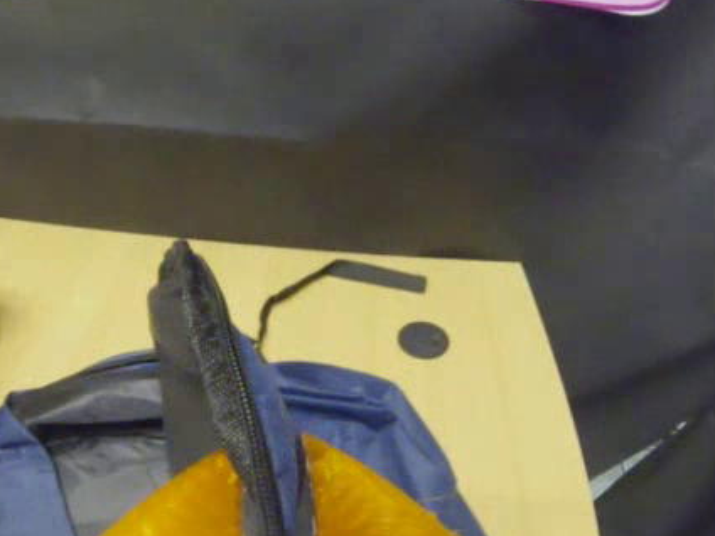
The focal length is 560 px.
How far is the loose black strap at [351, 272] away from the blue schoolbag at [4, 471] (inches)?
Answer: 18.1 inches
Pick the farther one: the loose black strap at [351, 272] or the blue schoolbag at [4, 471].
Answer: the loose black strap
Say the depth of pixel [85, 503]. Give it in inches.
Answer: 14.2 inches
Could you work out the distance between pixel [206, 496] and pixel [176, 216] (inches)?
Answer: 24.2 inches
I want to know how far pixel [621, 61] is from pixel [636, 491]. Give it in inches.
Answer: 34.3 inches
